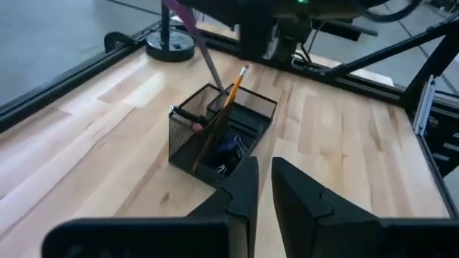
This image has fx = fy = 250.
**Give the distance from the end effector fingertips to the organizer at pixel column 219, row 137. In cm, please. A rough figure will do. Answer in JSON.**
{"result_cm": 32}

